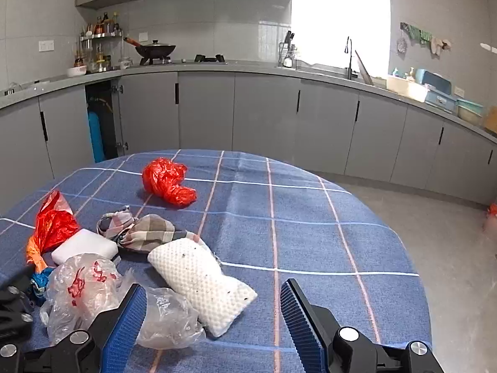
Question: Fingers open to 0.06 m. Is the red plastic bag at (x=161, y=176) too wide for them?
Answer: Yes

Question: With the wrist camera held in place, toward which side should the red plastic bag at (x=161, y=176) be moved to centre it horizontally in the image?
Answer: Right

